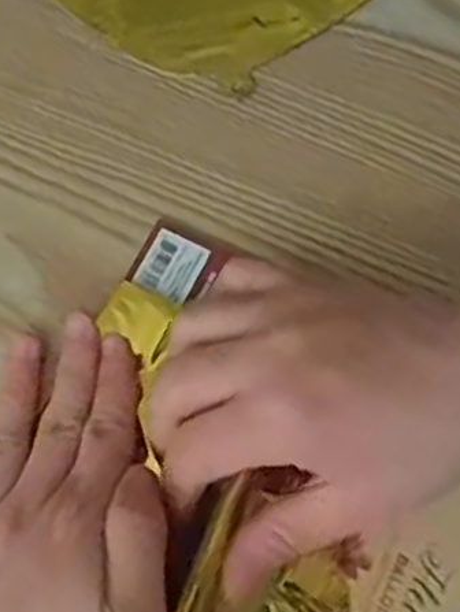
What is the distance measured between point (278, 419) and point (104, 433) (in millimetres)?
68

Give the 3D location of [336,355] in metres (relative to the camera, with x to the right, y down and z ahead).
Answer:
(0.031, 0.014, 0.263)

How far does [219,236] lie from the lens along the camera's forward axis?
34.7 centimetres

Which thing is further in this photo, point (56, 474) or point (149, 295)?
point (149, 295)

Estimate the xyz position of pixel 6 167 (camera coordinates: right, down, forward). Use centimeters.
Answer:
(-9.4, -5.8, 35.2)

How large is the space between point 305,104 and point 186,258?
0.297 feet

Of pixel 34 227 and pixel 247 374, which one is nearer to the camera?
pixel 247 374

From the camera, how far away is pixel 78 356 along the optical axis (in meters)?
0.312

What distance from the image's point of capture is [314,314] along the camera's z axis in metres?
0.277

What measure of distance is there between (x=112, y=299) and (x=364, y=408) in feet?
0.374

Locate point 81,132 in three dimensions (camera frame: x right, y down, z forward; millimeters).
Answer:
(-64, -74, 360)

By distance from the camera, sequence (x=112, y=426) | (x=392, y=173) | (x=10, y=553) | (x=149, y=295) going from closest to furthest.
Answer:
(x=10, y=553), (x=112, y=426), (x=149, y=295), (x=392, y=173)

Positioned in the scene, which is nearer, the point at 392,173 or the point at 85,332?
the point at 85,332

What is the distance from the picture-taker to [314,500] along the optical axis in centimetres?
27.9

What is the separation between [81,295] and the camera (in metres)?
0.336

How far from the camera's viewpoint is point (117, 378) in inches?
12.06

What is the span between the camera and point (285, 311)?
0.282 m

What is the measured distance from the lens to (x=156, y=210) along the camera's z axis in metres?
0.350

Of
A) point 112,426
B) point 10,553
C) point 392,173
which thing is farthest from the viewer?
point 392,173

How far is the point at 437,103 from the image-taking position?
375 millimetres

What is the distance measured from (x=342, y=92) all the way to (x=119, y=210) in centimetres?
11.2

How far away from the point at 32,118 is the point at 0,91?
0.84 inches

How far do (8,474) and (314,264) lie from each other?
0.459ft
